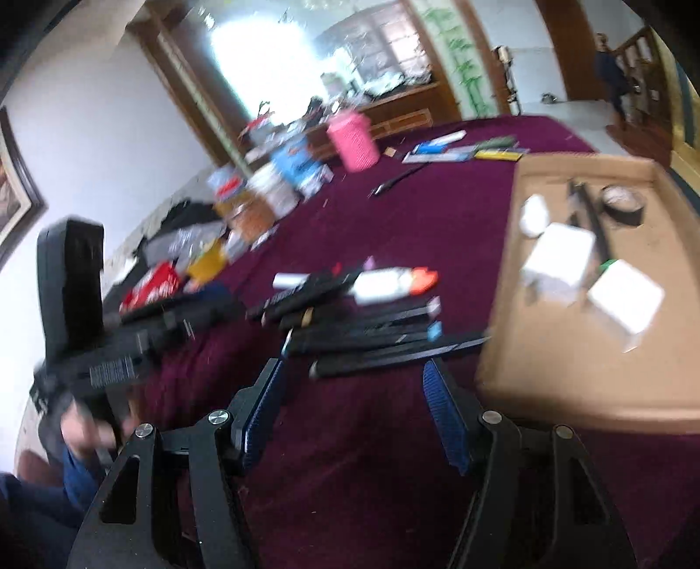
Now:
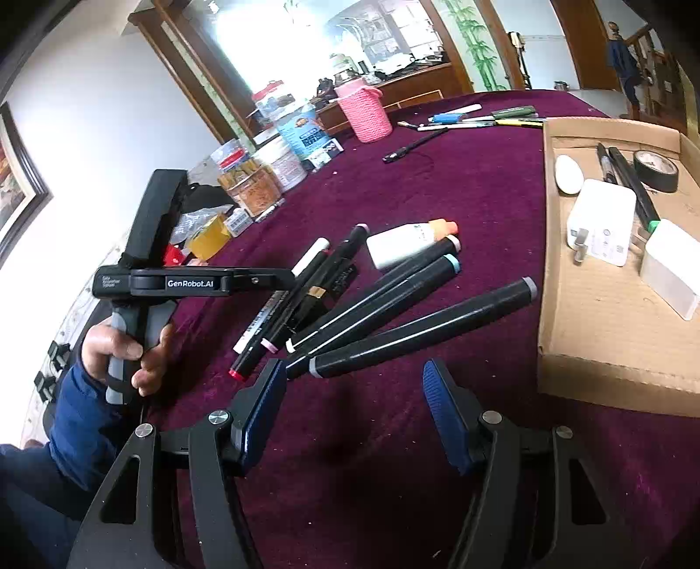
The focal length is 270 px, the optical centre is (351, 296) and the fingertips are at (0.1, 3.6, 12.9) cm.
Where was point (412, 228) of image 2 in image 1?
[390, 271]
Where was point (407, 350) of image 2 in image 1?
[387, 372]
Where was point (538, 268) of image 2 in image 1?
[495, 309]
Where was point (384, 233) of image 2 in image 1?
[365, 274]
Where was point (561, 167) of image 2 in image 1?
[528, 211]
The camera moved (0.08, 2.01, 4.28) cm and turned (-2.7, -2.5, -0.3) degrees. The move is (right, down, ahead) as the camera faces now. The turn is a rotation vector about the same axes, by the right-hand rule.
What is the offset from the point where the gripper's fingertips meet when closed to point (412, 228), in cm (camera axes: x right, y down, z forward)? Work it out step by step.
Match in image 1: (390, 271)
Lens distortion: too large to triangulate
Depth ≈ 19.3 cm
Right of the camera ≈ 4.6 cm
Down from the camera ≈ -5.0 cm
From the fingertips = (right, down, depth) - fingertips = (4.6, -5.0, 19.3) - (0.1, 3.6, 12.9) = (4.5, -8.6, 6.4) cm
If I closed now, would that point be between the fingertips? no
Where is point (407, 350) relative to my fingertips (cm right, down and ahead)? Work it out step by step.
Match in image 1: (387, 372)
Lens distortion: too large to triangulate
Depth ≈ 14.5 cm
Right of the camera = (x - centre x) * depth / focal length = (407 - 351) * 14.5 / 270 = 3.0 cm
Down from the camera = (y - centre y) * depth / focal length = (350 - 296) * 14.5 / 270 = 2.9 cm
From the fingertips = (right, down, depth) - fingertips = (3.0, 2.9, 14.5) - (0.1, 3.6, 12.9) = (2.9, -0.7, 1.6) cm
If I closed now, would that point be between the fingertips? no
